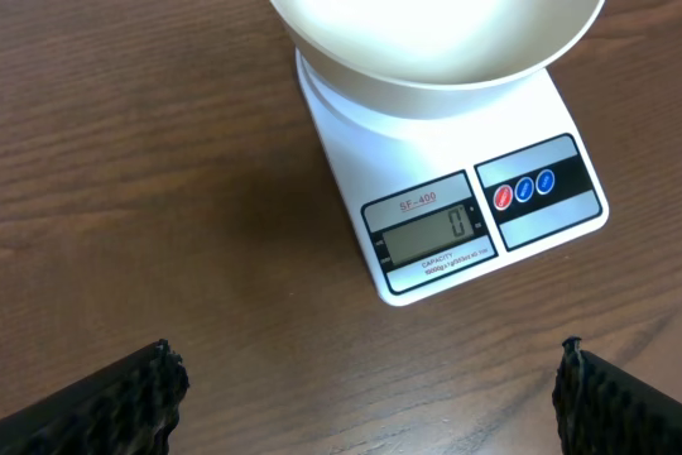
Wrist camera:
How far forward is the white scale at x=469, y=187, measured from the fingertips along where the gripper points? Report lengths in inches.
Close to 6.3 in.
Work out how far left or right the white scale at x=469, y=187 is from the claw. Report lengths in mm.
Maybe 57 mm right.
